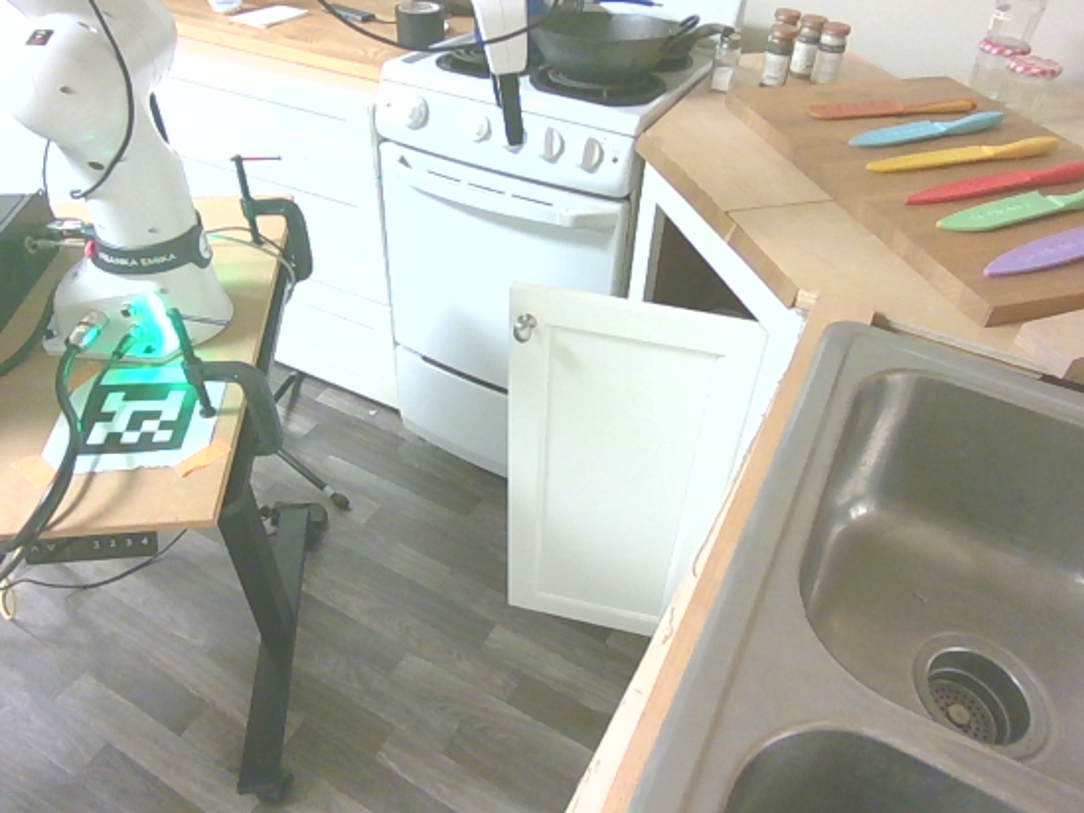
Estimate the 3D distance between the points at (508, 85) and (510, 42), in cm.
7.2
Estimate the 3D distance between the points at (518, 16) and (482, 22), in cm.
3.5
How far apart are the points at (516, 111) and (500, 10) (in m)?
0.13
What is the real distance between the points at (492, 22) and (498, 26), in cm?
0.7
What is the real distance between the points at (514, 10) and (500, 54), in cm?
4.2
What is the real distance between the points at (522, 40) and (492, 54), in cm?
3.2
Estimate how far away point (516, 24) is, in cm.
75.5
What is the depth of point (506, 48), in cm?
76.5
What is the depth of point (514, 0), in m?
0.75
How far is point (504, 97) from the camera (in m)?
0.84
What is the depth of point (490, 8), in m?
0.75
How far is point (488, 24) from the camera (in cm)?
75.2
